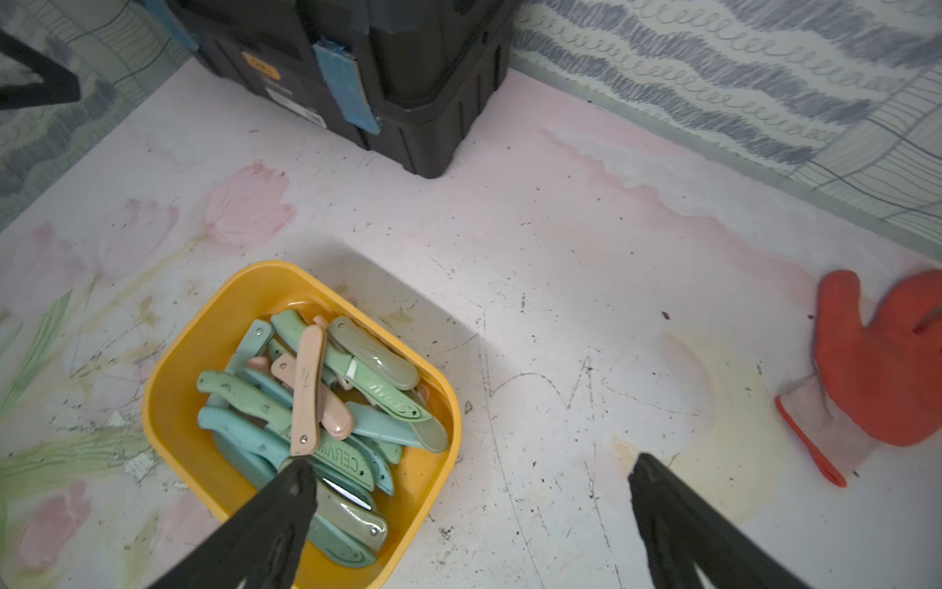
Relative to my fingertips, how far to the side is the orange work glove at (x=832, y=408) in cm? Positive means right.
=> 31.3
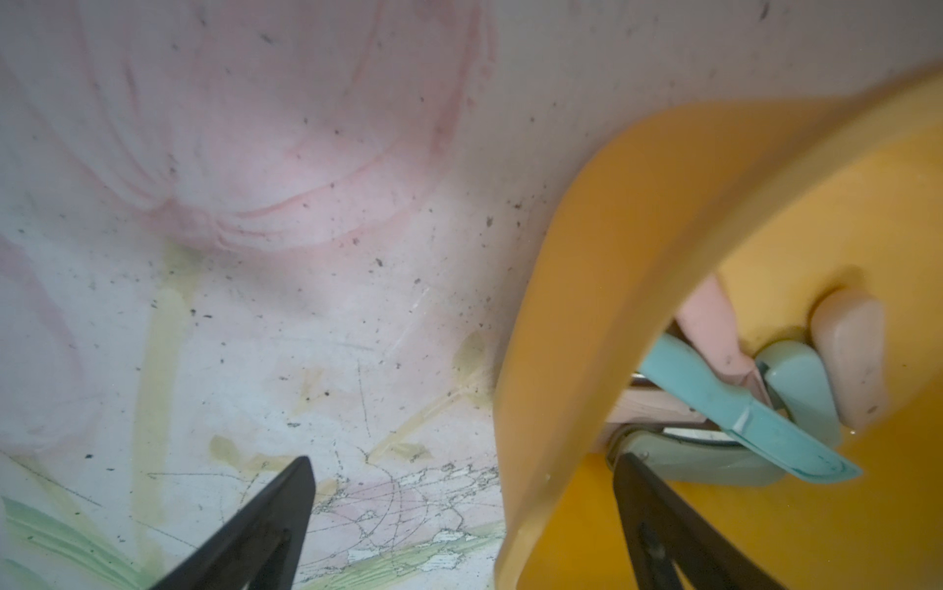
Relative to my fingertips, how far to the side is the light blue fruit knife at (x=673, y=367) in cm? Use signs: + is right.
=> 7.8
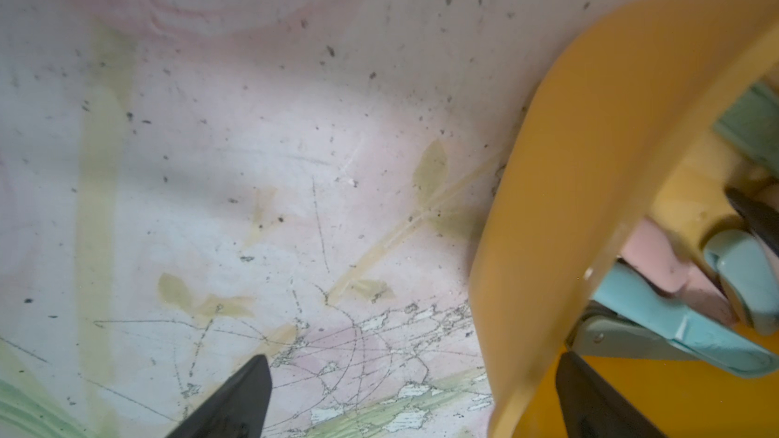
Relative to my fingertips, how far to the side is the light blue fruit knife at (x=623, y=293) in cm? Positive means right.
=> 8.9
